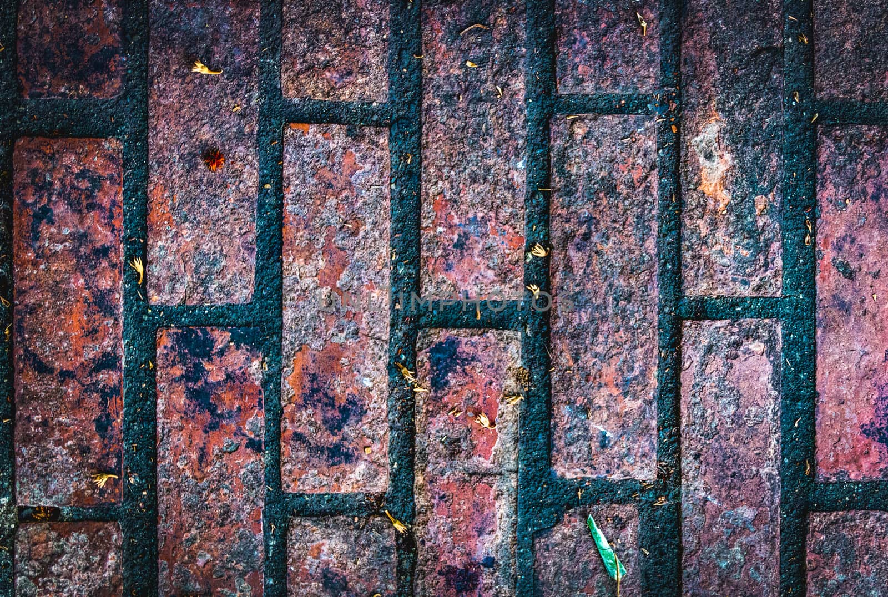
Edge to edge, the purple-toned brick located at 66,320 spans 6.1 cm.
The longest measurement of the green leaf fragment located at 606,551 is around 4.1 cm.
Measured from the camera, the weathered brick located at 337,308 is 34.4 cm away.
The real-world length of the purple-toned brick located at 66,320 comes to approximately 21.0 cm.
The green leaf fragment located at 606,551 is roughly 0.8 cm across.
